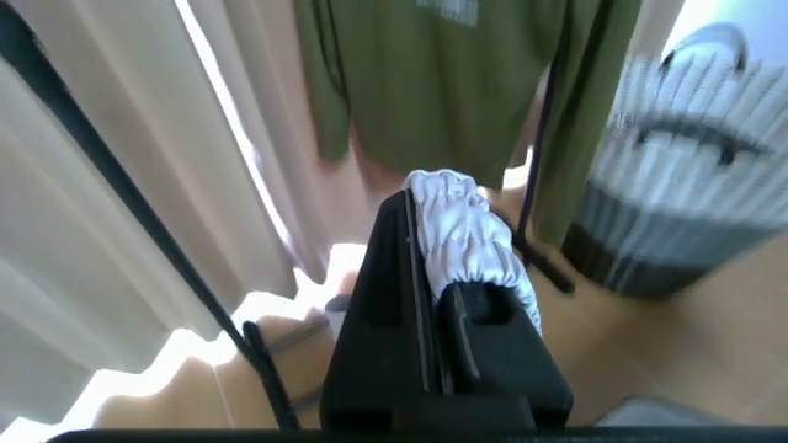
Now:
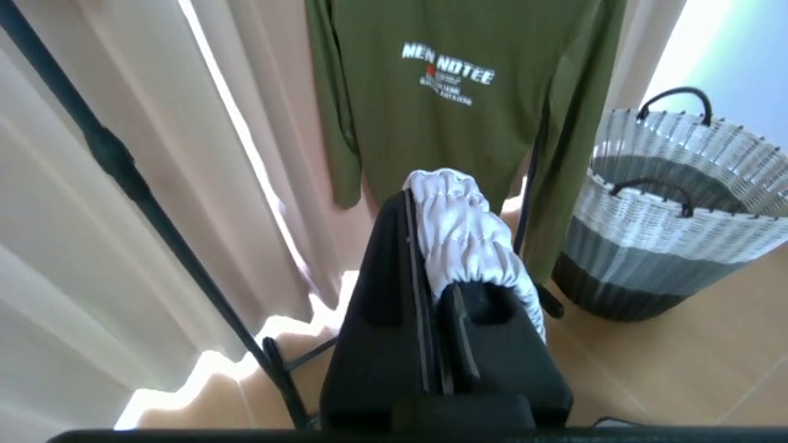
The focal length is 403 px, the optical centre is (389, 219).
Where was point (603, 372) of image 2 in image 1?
[621, 355]
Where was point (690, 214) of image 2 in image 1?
[727, 166]
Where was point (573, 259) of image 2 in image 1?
[587, 229]
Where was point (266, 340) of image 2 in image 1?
[247, 324]
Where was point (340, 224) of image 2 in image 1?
[326, 184]
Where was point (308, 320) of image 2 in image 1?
[292, 296]
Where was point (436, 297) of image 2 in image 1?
on the gripper
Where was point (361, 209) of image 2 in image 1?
[351, 171]
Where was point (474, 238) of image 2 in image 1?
on the gripper
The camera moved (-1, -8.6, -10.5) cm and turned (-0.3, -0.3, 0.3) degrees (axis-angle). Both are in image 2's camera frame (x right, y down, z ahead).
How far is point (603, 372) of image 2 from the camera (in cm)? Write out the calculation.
Match in image 1: (621, 355)
Lens distortion: small
Corrected for the turn = (621, 355) rotated by (0.3, 0.3, -0.3) degrees = (624, 352)
Disparity in x = 624 - 603 = 21 px
Pixels from centre = 624 - 389 = 235 px
Depth = (focal length * move right - pixels from centre * move ahead) / disparity = (403 * (-1) - 235 * (-10.5)) / 21 = (-403 - (-2467.5)) / 21 = 2064.5 / 21 = 98.3 cm
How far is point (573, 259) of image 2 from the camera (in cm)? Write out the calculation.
Match in image 1: (587, 229)
Lens distortion: small
Corrected for the turn = (587, 229) rotated by (0.3, 0.3, -0.3) degrees = (590, 226)
Disparity in y = 226 - 259 = -33 px
Pixels from centre = 226 - 219 = 7 px
Depth = (focal length * move down - pixels from centre * move ahead) / disparity = (403 * (-8.6) - 7 * (-10.5)) / (-33) = (-3465.8 - (-73.5)) / (-33) = -3392.3 / (-33) = 102.8 cm
